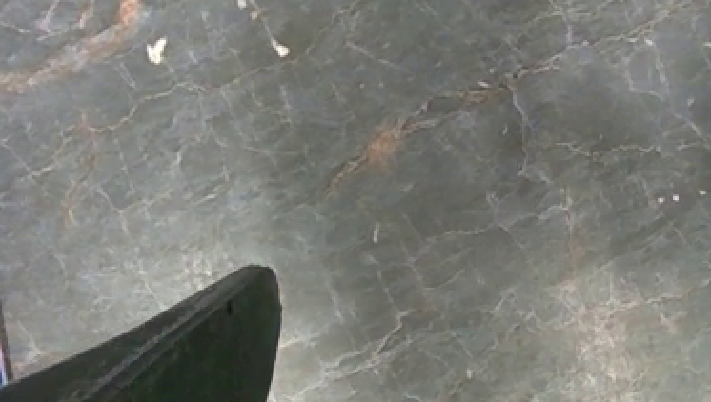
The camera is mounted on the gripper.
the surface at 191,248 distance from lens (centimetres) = 34.8
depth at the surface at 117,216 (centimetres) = 34.7
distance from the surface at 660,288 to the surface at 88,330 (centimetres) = 23.8
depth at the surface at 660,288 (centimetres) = 35.7
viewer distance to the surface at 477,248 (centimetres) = 35.3
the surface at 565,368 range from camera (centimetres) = 35.5
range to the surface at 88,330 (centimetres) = 34.7
